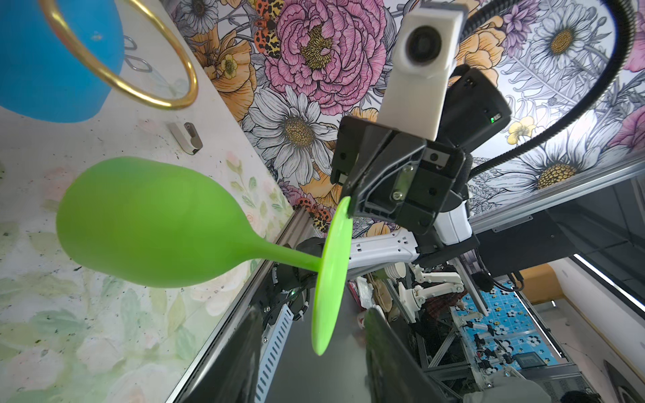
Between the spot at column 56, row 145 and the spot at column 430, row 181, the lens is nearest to the spot at column 430, row 181.
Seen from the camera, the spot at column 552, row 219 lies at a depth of 707 millimeters.
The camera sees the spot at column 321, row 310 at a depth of 98 millimeters.
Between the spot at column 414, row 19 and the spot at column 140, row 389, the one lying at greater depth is the spot at column 140, row 389.
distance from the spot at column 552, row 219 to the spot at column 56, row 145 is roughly 1166 millimeters
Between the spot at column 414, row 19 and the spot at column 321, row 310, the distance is 165 millimeters.
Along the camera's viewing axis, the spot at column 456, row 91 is 226 millimeters out.
